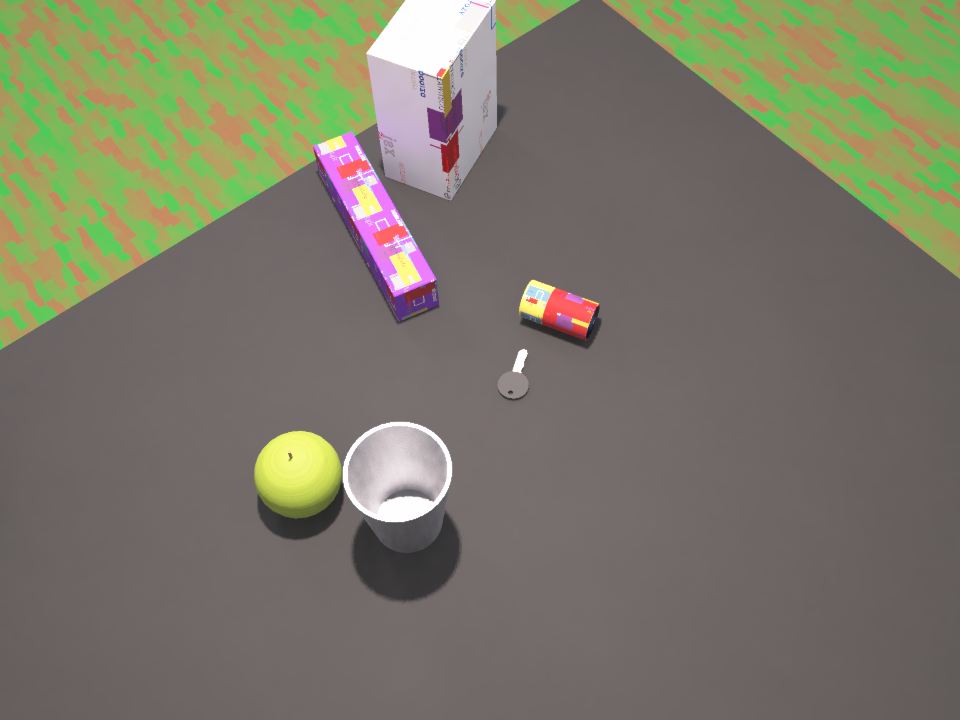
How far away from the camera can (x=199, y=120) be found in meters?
2.071

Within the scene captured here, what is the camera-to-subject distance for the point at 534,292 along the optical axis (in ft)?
2.915

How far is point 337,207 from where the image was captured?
3.208ft

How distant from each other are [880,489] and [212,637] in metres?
0.522

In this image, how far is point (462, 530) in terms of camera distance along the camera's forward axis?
2.684 feet

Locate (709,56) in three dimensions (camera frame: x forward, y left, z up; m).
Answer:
(2.127, -0.460, 0.609)

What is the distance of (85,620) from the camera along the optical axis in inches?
31.07

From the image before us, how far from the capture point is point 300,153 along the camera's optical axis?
2.023 meters

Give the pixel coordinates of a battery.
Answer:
(559, 310)

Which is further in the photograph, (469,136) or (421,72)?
(469,136)

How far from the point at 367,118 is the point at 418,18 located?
120.8 cm

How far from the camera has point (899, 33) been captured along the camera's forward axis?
2148 millimetres

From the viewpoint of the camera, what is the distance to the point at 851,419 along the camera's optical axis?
85.9 cm

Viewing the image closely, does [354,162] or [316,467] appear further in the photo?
[354,162]

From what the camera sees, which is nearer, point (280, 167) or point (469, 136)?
point (469, 136)

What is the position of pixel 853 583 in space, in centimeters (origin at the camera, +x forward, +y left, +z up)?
(79.0, -27.8, -16.6)

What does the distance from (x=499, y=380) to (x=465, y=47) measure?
275 mm

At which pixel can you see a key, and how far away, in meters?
(514, 380), 0.880 meters

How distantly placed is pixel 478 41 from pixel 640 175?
0.672 feet
